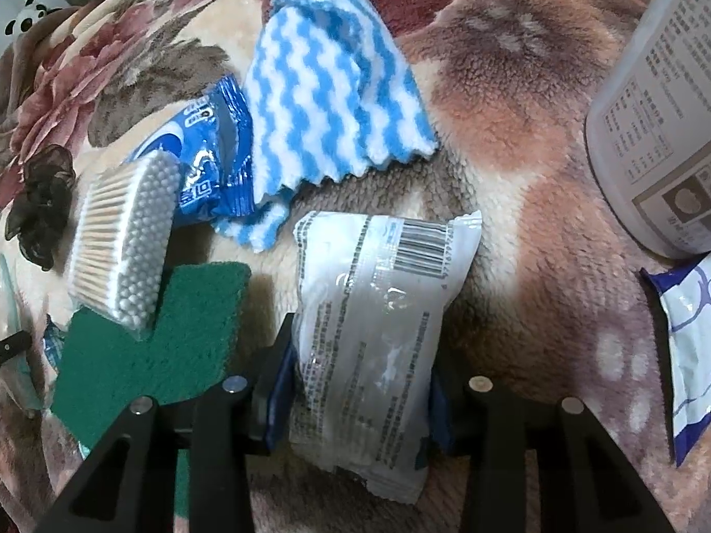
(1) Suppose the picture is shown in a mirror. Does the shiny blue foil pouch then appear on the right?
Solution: yes
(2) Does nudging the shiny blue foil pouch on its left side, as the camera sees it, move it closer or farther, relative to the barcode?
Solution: closer
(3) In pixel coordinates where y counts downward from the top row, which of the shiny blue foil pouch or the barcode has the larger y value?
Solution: the barcode
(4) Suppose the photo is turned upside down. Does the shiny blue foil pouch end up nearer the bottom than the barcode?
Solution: yes
